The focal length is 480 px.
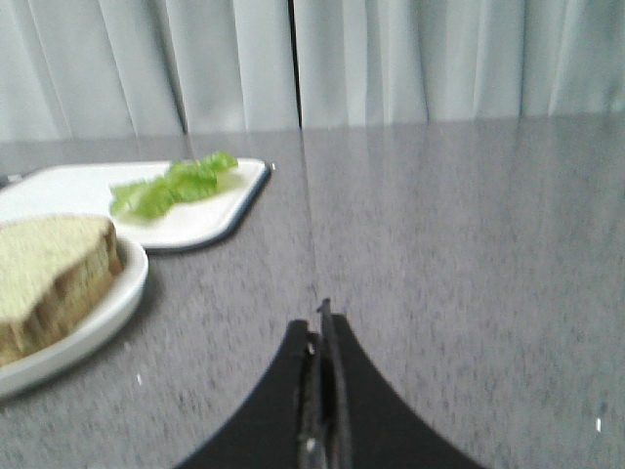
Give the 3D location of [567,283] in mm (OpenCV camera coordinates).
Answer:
(167, 39, 314)

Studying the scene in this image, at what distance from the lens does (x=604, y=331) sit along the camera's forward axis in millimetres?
268

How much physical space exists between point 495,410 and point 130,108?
2.394 feet

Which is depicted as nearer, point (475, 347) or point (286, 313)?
point (475, 347)

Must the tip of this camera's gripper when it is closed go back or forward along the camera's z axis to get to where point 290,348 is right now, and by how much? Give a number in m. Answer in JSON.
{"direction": "back", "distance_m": 0.020}

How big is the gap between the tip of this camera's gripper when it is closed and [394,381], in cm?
14.3

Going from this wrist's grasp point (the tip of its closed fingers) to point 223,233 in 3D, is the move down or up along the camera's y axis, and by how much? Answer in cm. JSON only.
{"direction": "up", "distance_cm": 2.4}

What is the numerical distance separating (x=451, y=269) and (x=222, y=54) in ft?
1.818

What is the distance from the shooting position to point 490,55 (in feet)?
2.259

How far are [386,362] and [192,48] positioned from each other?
2.064ft

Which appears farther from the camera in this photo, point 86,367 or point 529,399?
point 86,367

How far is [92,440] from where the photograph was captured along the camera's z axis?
22.6 centimetres

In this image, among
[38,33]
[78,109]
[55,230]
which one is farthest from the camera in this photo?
[78,109]

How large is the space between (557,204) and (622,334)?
0.617 ft

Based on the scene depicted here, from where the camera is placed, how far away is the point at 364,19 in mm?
692

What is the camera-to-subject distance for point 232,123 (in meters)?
0.791

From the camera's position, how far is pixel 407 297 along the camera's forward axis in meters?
0.312

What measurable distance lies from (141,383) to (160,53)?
2.027 ft

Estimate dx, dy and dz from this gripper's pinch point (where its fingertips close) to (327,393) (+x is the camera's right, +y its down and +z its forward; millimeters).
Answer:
(0, -1, -27)

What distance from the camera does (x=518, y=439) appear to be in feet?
0.686

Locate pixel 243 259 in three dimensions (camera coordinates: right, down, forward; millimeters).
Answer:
(-52, 28, 377)

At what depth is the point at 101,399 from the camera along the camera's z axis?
0.821 feet

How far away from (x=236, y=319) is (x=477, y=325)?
0.145 metres

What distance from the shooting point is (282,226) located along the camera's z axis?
1.413ft

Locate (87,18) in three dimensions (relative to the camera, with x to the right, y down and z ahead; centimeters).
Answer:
(-33.6, -31.0, 73.5)

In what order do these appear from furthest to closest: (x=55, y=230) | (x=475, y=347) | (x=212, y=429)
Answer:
(x=55, y=230) > (x=475, y=347) > (x=212, y=429)

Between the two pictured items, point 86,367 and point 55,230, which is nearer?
point 86,367
